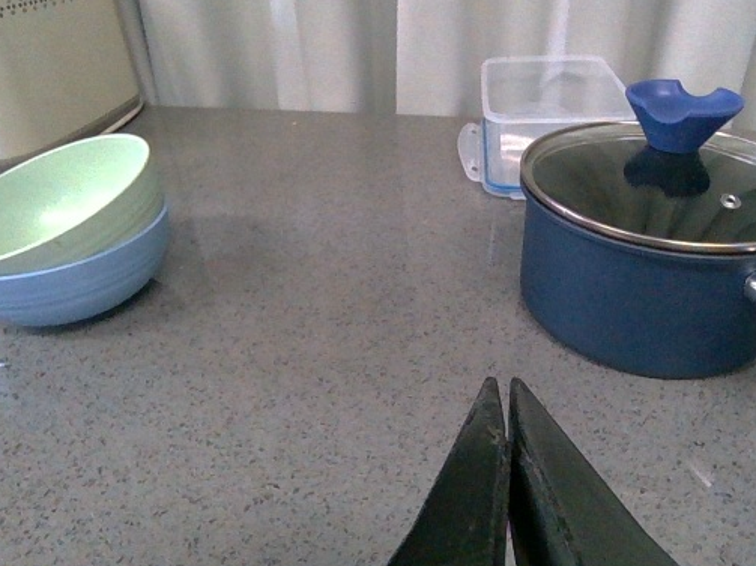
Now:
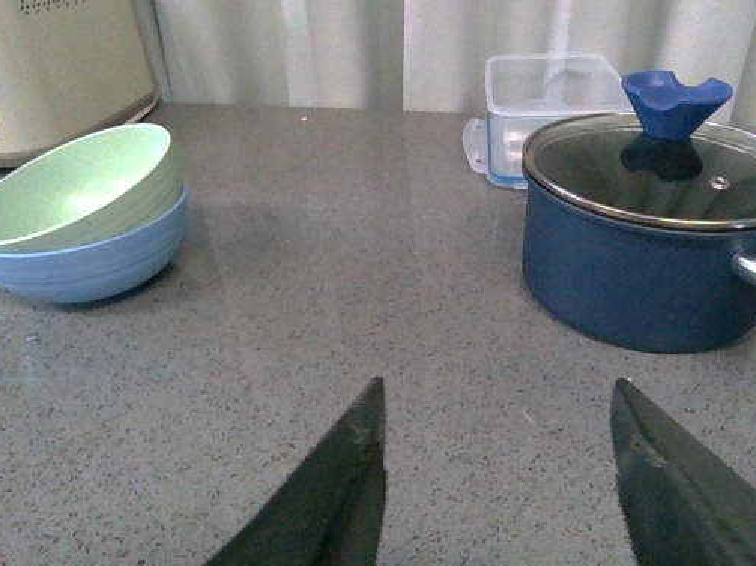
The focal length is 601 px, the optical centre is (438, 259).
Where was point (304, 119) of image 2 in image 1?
[294, 123]
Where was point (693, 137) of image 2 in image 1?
[700, 149]
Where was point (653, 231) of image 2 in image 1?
[659, 254]
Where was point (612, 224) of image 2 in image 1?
[616, 246]
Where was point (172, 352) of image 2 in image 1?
[150, 379]
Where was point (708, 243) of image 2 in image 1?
[718, 267]
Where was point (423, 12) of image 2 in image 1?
[416, 13]
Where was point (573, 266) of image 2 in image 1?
[575, 288]
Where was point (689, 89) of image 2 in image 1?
[696, 100]
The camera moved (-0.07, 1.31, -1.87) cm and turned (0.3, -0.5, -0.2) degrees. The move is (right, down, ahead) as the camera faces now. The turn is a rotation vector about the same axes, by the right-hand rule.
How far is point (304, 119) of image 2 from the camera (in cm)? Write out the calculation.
Match in image 1: (294, 123)
Lens distortion: small
Corrected for the turn = (294, 123) rotated by (-0.3, 0.5, 0.2) degrees = (300, 126)
Disparity in y = 126 - 119 = 7 px, too small to triangulate
Depth ~ 71.0 cm
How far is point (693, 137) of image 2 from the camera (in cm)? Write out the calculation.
Match in image 1: (700, 149)
Lens distortion: small
Corrected for the turn = (700, 149) rotated by (-0.3, 0.5, 0.2) degrees = (706, 153)
Disparity in y = 153 - 137 = 16 px
Pixels from centre = 153 - 259 = -106 px
Depth = (focal length * move down - pixels from centre * move ahead) / disparity = (601 * 1.31 - (-106) * (-1.87)) / 16 = (787.31 - 198.22) / 16 = 589.09 / 16 = 36.8 cm
